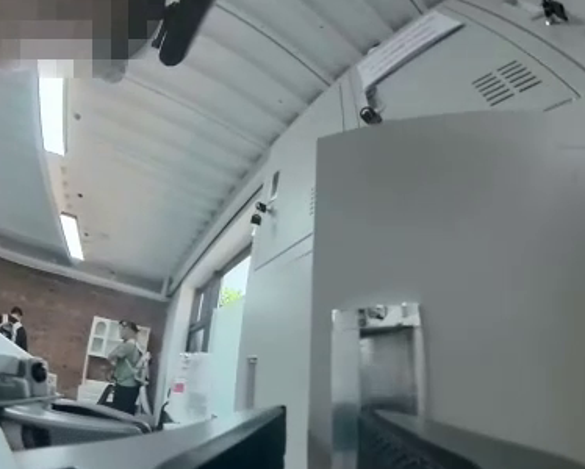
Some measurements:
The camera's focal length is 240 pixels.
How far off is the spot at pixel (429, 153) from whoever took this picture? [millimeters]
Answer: 142 mm.
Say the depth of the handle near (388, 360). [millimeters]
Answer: 93 mm.
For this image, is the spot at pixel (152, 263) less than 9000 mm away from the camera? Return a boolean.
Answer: True
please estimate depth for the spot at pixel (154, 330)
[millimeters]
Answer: 3751 mm.
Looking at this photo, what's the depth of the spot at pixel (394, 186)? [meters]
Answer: 0.137 m.
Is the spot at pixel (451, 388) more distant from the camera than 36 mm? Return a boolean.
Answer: True
